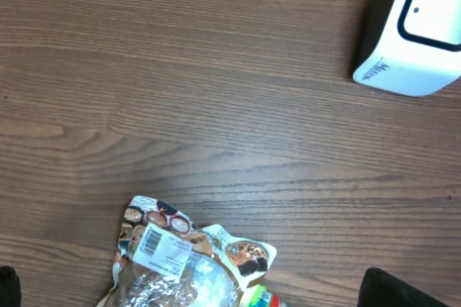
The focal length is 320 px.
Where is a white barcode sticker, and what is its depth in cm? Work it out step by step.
Position in the image: (162, 254)
Edges: (140, 241), (185, 262)
Size in pixels = sqrt((185 - 140)^2 + (262 - 241)^2) = 50 px
True size: about 4.7 cm
Distance = focal length * true size / size in pixels = 320 * 4.7 / 50 = 30.1 cm
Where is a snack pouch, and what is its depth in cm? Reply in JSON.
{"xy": [190, 269], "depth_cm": 30.3}
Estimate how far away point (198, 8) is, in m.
0.366
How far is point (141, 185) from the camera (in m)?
0.346
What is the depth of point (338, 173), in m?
0.350
